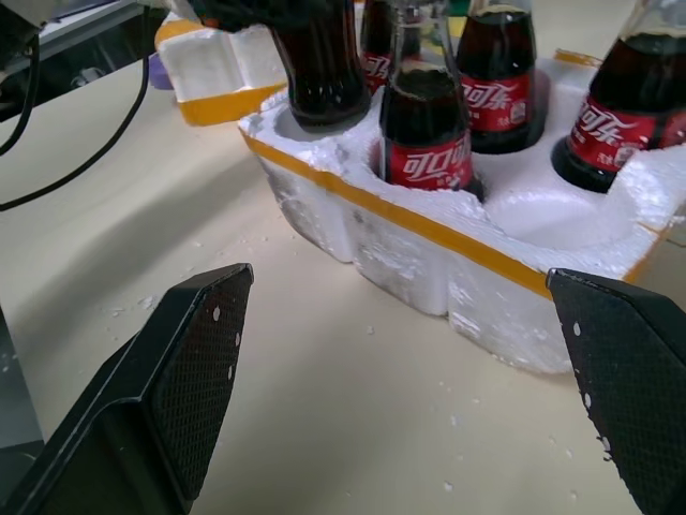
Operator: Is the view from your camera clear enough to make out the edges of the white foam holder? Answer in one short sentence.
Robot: Yes, the image is a little soft and grainy, but the foam holder's edges are clear.
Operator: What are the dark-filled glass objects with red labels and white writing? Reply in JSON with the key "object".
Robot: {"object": "cola bottles"}
Operator: Give the depth of point (x=249, y=208) relative to the camera. [centimeters]
Robot: Point (x=249, y=208) appears at a camera distance of 39.4 centimetres.
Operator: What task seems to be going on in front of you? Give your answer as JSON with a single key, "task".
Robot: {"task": "placing bottles into or taking them out of a white foam holder"}
